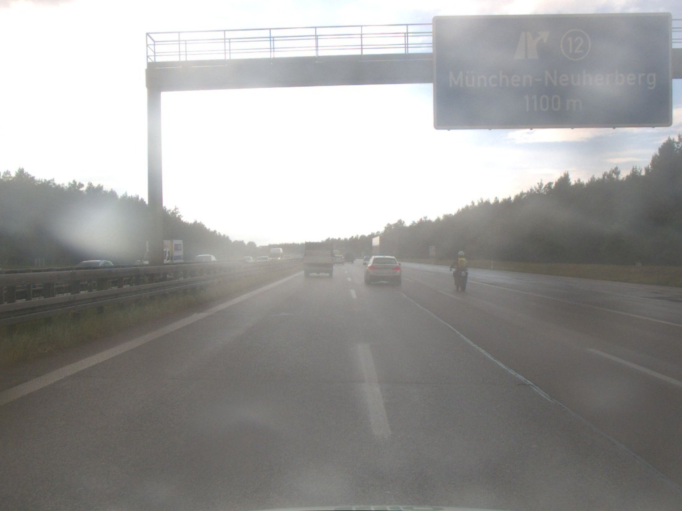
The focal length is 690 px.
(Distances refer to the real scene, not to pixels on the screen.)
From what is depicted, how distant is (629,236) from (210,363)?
42.4 m

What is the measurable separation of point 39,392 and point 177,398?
170 centimetres

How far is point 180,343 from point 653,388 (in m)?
7.48

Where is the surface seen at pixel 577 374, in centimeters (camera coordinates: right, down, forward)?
(315, 151, 912)

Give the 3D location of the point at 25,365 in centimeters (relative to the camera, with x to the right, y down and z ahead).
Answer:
(-429, 142, 943)

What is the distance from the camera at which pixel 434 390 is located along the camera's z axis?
8.01 metres

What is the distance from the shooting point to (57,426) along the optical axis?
20.8 ft

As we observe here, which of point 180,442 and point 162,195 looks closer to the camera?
point 180,442

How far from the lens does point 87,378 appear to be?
860 cm

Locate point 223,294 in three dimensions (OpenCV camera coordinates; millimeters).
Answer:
(-4249, 1336, 25108)

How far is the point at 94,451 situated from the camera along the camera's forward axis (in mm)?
5461

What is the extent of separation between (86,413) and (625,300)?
45319mm

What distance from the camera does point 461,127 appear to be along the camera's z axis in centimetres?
2233

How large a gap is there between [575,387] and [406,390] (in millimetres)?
2117

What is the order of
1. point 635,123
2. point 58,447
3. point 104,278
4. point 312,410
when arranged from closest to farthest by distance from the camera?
point 58,447 < point 312,410 < point 104,278 < point 635,123

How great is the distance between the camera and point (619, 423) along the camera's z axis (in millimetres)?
6487

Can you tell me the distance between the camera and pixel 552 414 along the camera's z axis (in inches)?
267

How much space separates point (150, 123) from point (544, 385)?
58.7ft

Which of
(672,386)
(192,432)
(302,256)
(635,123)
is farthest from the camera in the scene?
(302,256)

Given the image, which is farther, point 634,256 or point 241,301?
point 634,256

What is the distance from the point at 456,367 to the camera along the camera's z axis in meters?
9.65

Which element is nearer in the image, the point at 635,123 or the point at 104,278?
the point at 104,278

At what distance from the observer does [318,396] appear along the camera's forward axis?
7.61 m
